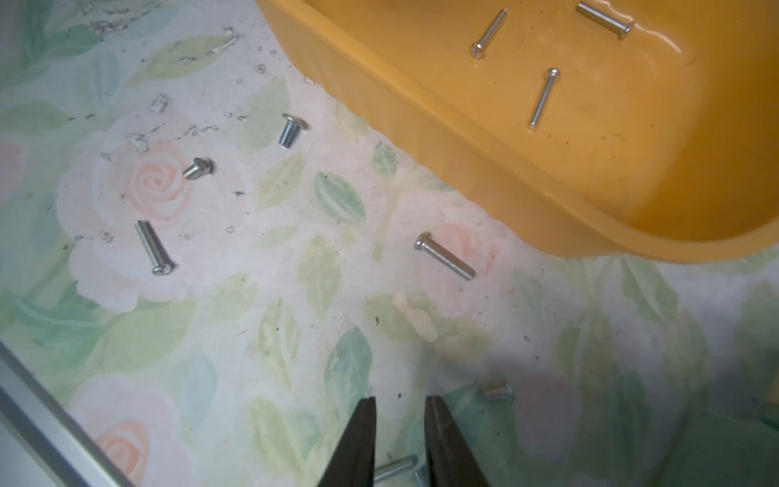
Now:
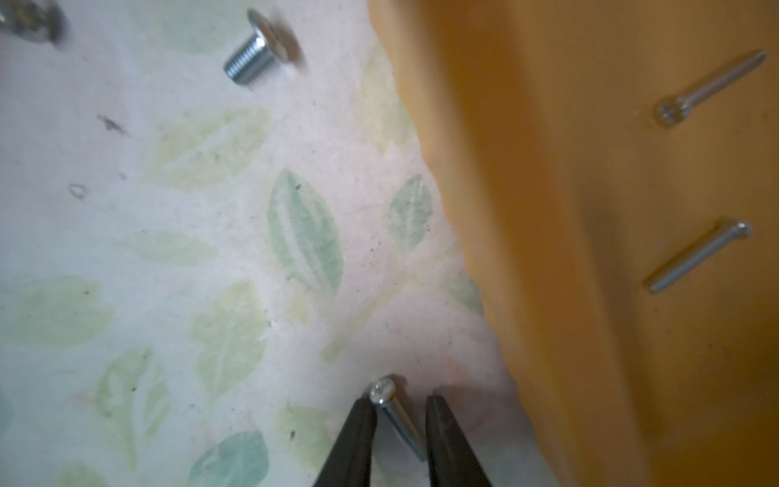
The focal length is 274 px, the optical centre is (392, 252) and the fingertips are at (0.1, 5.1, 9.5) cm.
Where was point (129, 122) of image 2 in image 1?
[245, 188]
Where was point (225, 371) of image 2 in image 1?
[323, 293]
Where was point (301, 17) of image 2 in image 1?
[302, 111]
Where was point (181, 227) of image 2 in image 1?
[279, 223]
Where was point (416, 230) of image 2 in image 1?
[391, 166]
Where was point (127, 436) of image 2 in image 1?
[281, 364]
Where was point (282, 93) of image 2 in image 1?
[305, 142]
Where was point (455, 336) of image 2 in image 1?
[444, 209]
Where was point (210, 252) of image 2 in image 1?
[295, 228]
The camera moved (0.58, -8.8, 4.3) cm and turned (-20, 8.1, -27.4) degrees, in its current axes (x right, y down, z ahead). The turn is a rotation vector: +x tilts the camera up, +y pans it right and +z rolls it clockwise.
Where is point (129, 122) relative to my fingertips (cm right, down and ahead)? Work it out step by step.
In image 1: (245, 188)
Lens distortion: small
Corrected for the turn = (245, 188) rotated by (20, -8.1, 27.4) degrees = (241, -35)
Parallax in y = -35 - 122 = -157 px
Pixels from centre = -35 - 252 = -287 px
Depth = (focal length * move down - pixels from centre * move ahead) / parallax = (274 * (-8.8) - (-287) * 4.3) / (-157) = (-2411.2 - (-1234.1)) / (-157) = -1177.1 / (-157) = 7.5 cm
Right of the camera ~ -7.3 cm
Down from the camera ~ -3.3 cm
Offset = (right, down, depth) - fingertips = (-7.3, -3.3, 7.5) - (0.1, 5.1, 9.5) = (-7.4, -8.4, -2.0) cm
If I closed now, would that point be between the fingertips? no
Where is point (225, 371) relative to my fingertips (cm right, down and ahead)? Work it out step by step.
In image 1: (323, 293)
Lens distortion: small
Corrected for the turn = (323, 293) rotated by (20, -8.1, 27.4) degrees = (290, 150)
Parallax in y = 150 - 371 = -221 px
Pixels from centre = 150 - 252 = -102 px
Depth = (focal length * move down - pixels from centre * move ahead) / parallax = (274 * (-8.8) - (-102) * 4.3) / (-221) = (-2411.2 - (-438.6)) / (-221) = -1972.6 / (-221) = 8.9 cm
Right of the camera ~ -5.5 cm
Down from the camera ~ 3.6 cm
Offset = (right, down, depth) - fingertips = (-5.5, 3.6, 8.9) - (0.1, 5.1, 9.5) = (-5.6, -1.5, -0.6) cm
If I closed now, would that point be between the fingertips? no
